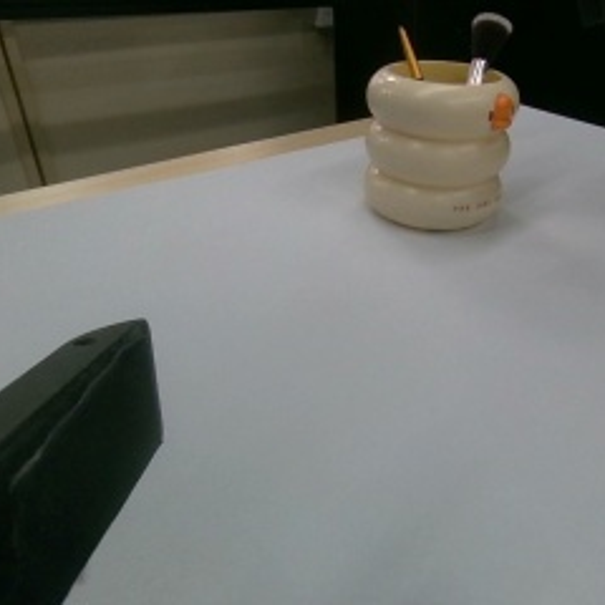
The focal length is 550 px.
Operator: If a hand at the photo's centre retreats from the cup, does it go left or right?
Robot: left
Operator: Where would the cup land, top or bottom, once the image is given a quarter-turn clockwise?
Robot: bottom
